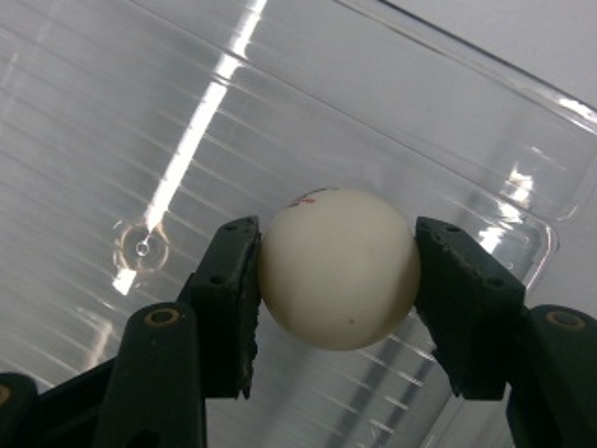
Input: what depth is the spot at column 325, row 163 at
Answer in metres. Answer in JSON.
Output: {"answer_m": 0.148}
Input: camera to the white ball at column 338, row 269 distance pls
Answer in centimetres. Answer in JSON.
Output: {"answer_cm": 8.0}
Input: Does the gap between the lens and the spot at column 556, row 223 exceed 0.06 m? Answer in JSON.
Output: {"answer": true}
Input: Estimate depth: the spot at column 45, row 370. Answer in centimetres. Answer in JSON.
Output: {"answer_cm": 16.6}
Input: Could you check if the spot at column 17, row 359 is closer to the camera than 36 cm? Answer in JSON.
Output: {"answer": true}
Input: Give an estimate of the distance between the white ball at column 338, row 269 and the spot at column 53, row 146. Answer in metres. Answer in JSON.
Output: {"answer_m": 0.134}
